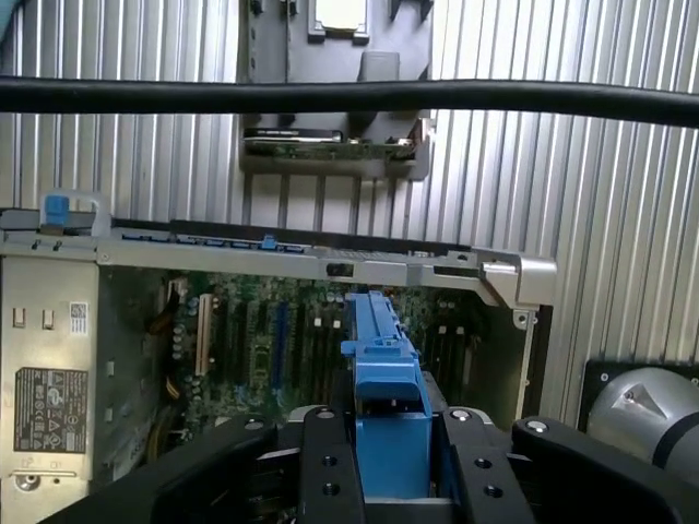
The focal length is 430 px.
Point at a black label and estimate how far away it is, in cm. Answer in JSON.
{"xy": [49, 395], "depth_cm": 31.2}
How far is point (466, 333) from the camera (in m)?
0.481
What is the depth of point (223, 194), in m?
0.467
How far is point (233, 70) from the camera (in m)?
0.454
